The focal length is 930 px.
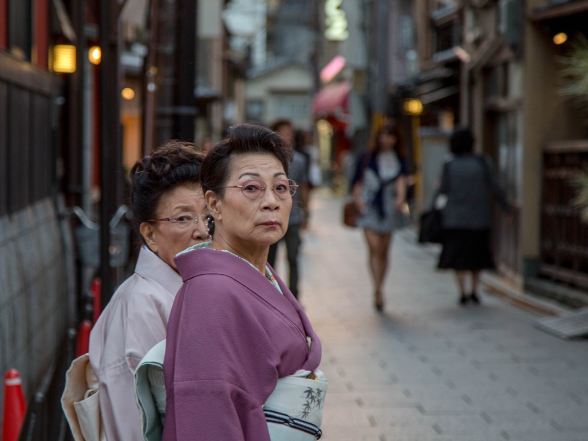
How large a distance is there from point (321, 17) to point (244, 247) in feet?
181

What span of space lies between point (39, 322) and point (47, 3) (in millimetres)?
3601

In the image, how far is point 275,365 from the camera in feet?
7.16

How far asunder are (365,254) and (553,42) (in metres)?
6.35

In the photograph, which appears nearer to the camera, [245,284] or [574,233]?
[245,284]

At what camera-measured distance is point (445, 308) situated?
11.1m

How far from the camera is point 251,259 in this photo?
7.82 ft

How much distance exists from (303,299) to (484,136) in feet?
16.3

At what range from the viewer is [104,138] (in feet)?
21.2

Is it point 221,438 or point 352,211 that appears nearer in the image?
point 221,438

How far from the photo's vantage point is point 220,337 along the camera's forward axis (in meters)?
2.13

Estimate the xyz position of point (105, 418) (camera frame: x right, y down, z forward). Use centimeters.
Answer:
(-55, 58, 268)

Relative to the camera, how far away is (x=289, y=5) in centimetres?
7820

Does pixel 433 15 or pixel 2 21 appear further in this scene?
pixel 433 15

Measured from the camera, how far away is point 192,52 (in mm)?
8573

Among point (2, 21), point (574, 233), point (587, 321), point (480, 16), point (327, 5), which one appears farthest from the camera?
point (327, 5)

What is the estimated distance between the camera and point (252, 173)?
2371mm

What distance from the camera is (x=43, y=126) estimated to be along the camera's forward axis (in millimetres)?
8763

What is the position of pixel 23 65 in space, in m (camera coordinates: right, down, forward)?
(-2.15, -1.23, 7.32)

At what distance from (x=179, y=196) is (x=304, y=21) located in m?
78.4

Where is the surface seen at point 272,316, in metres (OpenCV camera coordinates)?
(-0.05, 0.23, 2.23)

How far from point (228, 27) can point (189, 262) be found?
48.7 metres

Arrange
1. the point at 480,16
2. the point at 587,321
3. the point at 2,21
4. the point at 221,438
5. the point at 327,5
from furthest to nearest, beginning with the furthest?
the point at 327,5 → the point at 480,16 → the point at 587,321 → the point at 2,21 → the point at 221,438
